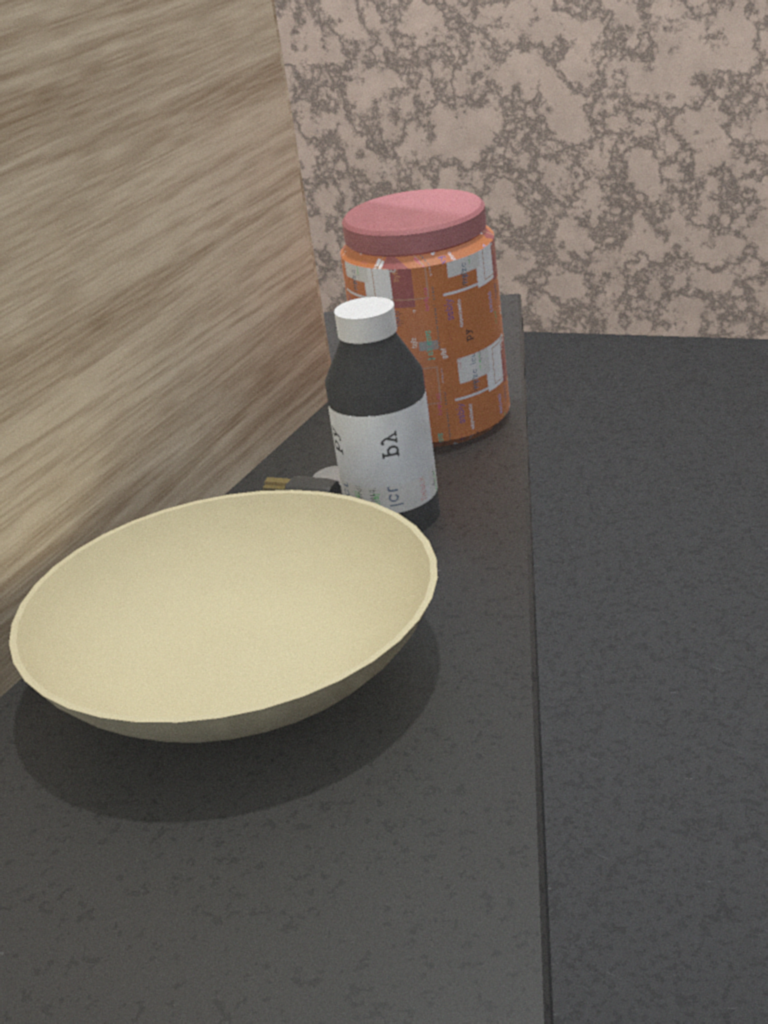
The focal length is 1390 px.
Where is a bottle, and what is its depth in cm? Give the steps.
Position in the image: (381, 414)
Endpoints: (331, 422), (427, 410)
Size in pixels = √((427 − 331)² + (422 − 410)²) = 97 px
Real size ≈ 5.0 cm
Depth = focal length × real size / size in pixels = 1390 × 5.0 / 97 = 71.6 cm
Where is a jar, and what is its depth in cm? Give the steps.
Position in the image: (437, 299)
Endpoints: (409, 191), (445, 445)
Size in pixels = √((445 − 409)² + (445 − 191)²) = 257 px
Real size ≈ 15.1 cm
Depth = focal length × real size / size in pixels = 1390 × 15.1 / 257 = 81.7 cm
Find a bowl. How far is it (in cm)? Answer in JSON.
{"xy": [225, 614], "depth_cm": 67.7}
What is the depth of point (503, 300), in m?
1.026
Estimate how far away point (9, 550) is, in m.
0.641
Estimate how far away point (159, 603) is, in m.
0.680
